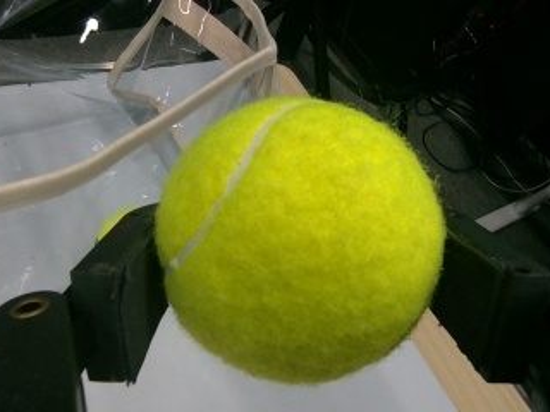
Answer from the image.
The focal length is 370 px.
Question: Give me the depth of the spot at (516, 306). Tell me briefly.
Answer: Its depth is about 7.0 centimetres.

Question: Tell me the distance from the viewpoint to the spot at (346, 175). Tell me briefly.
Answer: About 6.7 centimetres.

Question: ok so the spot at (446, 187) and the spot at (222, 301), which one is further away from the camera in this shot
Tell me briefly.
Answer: The spot at (446, 187) sits farther back.

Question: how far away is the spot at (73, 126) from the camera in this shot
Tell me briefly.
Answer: Looks like 37.2 centimetres.

